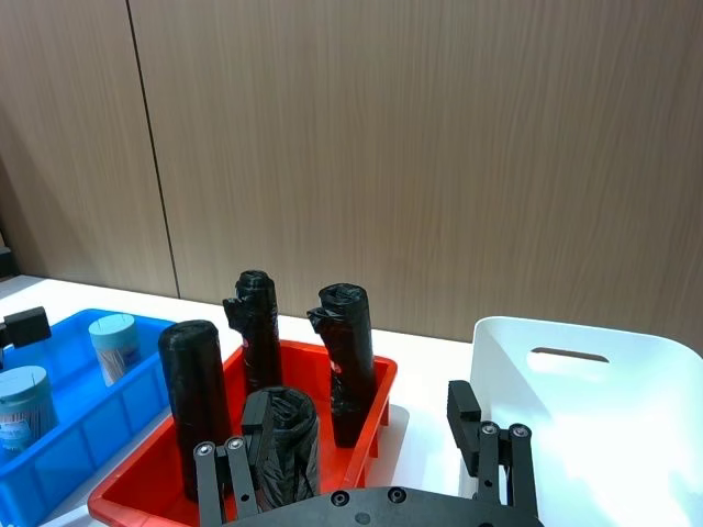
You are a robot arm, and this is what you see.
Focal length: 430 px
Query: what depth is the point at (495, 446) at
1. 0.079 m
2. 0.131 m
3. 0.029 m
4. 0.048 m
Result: 2
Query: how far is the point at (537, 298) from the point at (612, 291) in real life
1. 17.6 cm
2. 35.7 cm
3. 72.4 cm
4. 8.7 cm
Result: 4
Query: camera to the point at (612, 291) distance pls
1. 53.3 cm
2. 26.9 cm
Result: 1
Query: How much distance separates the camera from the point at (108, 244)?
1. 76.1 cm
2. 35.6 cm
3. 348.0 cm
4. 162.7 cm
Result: 1
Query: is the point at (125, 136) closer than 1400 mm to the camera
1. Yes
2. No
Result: 1
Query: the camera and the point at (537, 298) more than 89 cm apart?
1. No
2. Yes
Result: 1
